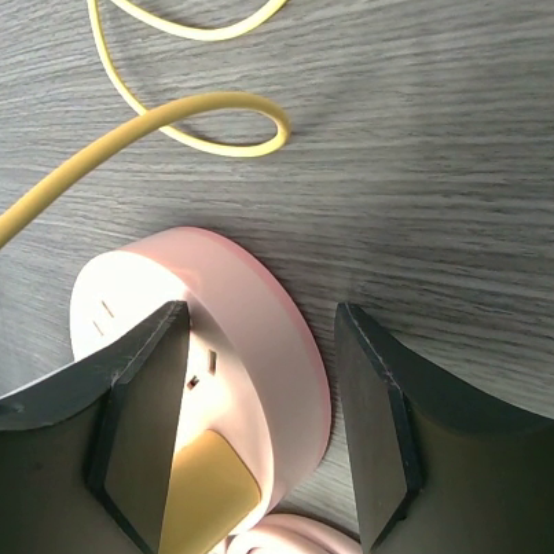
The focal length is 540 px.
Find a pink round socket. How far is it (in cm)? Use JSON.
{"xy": [256, 385], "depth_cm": 14.1}
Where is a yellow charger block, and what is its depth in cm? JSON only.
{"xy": [212, 488], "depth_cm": 14.4}
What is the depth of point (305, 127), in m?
0.142
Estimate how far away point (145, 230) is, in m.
0.202
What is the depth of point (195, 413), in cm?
16.3
